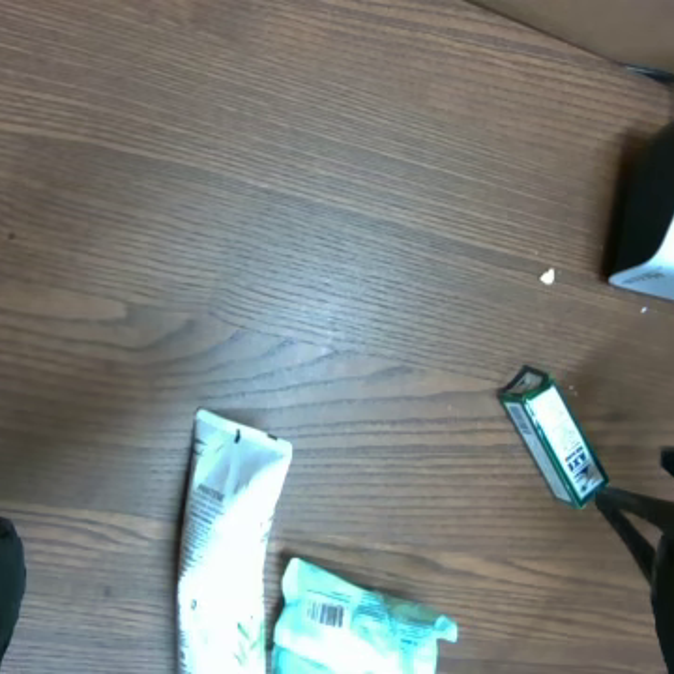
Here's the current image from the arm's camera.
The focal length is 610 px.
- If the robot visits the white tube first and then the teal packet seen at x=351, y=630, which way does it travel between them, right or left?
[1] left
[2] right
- 2
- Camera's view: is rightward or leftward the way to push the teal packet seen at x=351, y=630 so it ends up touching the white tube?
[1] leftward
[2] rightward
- 1
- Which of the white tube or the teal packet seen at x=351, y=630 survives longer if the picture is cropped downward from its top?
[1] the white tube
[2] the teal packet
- 2
